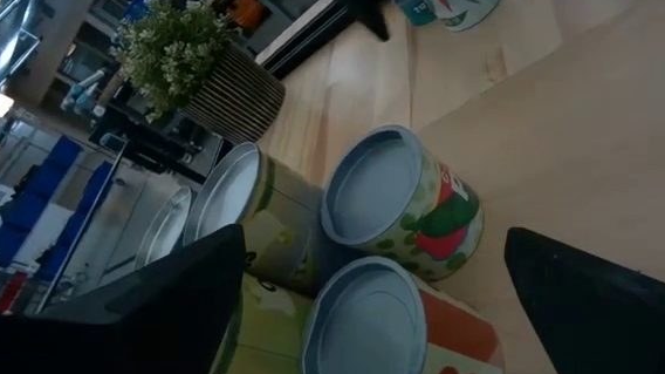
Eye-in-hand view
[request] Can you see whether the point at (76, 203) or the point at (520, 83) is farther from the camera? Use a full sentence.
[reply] Between the point at (76, 203) and the point at (520, 83), the one lying at greater depth is the point at (76, 203).
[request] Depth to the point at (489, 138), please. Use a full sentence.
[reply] The z-distance from the camera to the point at (489, 138) is 8.7 inches.
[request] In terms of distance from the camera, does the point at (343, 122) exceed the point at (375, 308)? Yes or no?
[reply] yes
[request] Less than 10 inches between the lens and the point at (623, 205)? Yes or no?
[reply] yes
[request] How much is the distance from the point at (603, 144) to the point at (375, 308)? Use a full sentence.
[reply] From the point at (603, 144) to the point at (375, 308) it is 5.2 inches.
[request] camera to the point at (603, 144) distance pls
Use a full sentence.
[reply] From the lens, the point at (603, 144) is about 6.7 inches away.
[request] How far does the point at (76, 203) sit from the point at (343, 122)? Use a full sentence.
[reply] The estimated distance from the point at (76, 203) to the point at (343, 122) is 122.9 inches.
